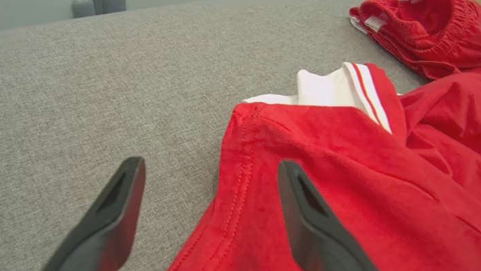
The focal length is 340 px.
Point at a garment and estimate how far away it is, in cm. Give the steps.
Pixel: (433, 27)
Edges: (426, 76), (478, 4)
Apparent size = sqrt((478 - 426)^2 + (76 - 4)^2) = 89 px
Actual size ≈ 7.5 cm
Depth = focal length * actual size / apparent size = 340 * 7.5 / 89 = 28.7 cm
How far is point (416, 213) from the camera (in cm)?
15.7
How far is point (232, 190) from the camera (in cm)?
17.3
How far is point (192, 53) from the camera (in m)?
0.260
